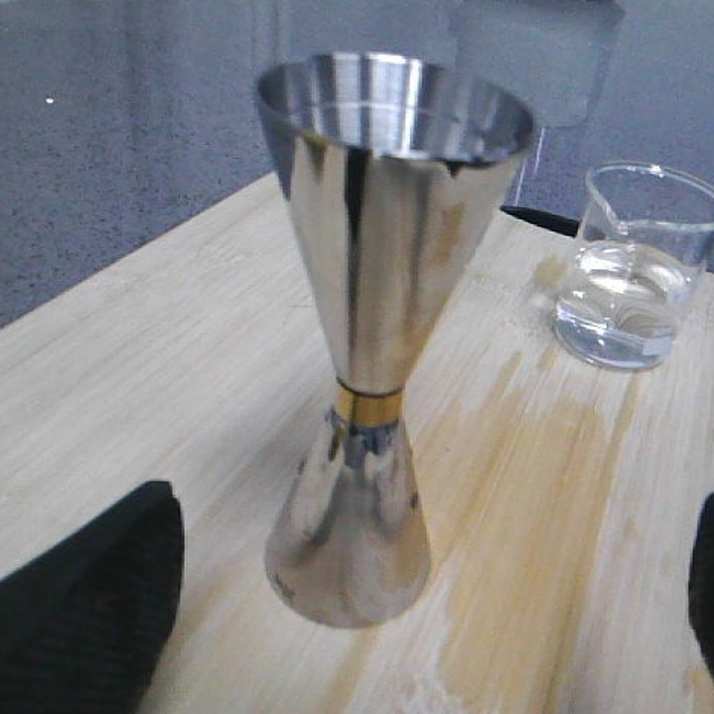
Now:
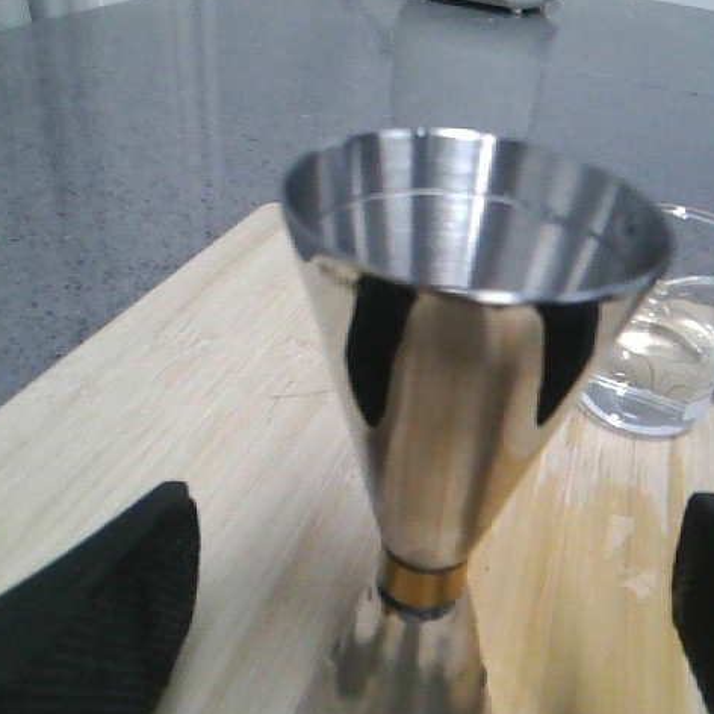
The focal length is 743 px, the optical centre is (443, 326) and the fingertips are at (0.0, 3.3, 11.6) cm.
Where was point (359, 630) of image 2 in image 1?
[317, 445]
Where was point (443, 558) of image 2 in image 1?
[379, 384]
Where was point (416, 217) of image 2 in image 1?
[362, 123]
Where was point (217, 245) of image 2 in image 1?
[260, 183]
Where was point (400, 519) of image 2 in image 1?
[345, 350]
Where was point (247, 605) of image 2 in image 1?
[247, 450]
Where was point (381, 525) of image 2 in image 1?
[333, 356]
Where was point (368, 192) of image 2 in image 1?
[325, 101]
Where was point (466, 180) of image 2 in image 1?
[399, 96]
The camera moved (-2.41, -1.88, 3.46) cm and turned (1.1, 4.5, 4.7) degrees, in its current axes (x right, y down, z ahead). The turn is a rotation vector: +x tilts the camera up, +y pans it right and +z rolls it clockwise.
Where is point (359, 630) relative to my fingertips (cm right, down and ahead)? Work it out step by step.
In image 1: (317, 445)
Lens distortion: small
With the camera's turn undone = (317, 445) rotated by (-1.1, -4.5, -4.7) degrees = (267, 474)
Disparity in y = 474 − 630 = -156 px
Pixels from centre = 474 − 326 = 148 px
Depth = (focal length × move down − pixels from centre × move ahead) ÷ disparity = (743 × (-1.88) − 148 × 3.46) ÷ (-156) = (-1396.84 − 512.08) ÷ (-156) = -1908.92 ÷ (-156) = 12.2 cm
Right of the camera = (x − centre x) × depth ÷ focal length = (359 − 443) × 12.2 ÷ 743 = -1.4 cm
Down from the camera = (y − centre y) × depth ÷ focal length = (630 − 326) × 12.2 ÷ 743 = 5.0 cm
Offset = (right, down, depth) − fingertips = (-1.4, 5.0, 12.2) − (0.0, 3.3, 11.6) = (-1.4, 1.7, 0.6) cm
Between the fingers? maybe
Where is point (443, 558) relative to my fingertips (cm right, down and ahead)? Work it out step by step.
In image 1: (379, 384)
Lens distortion: small
With the camera's turn undone = (379, 384) rotated by (-1.1, -4.5, -4.7) degrees = (325, 407)
Disparity in y = 407 − 558 = -151 px
Pixels from centre = 407 − 326 = 81 px
Depth = (focal length × move down − pixels from centre × move ahead) ÷ disparity = (743 × (-1.88) − 81 × 3.46) ÷ (-151) = (-1396.84 − 280.26) ÷ (-151) = -1677.1 ÷ (-151) = 11.1 cm
Right of the camera = (x − centre x) × depth ÷ focal length = (443 − 443) × 11.1 ÷ 743 = 0.0 cm
Down from the camera = (y − centre y) × depth ÷ focal length = (558 − 326) × 11.1 ÷ 743 = 3.5 cm
Offset = (right, down, depth) − fingertips = (0.0, 3.5, 11.1) − (0.0, 3.3, 11.6) = (0.0, 0.2, -0.5) cm
Between the fingers? yes
